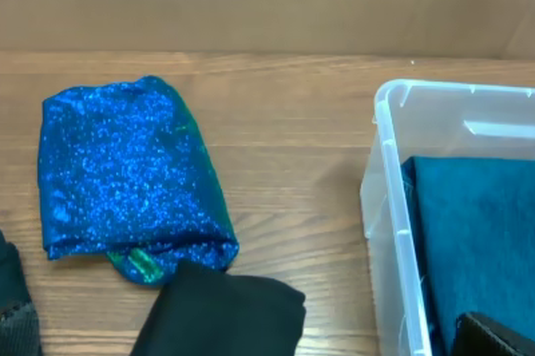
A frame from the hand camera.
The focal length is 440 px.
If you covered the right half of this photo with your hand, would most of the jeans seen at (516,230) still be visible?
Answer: no
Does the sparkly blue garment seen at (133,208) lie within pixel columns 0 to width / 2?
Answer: yes
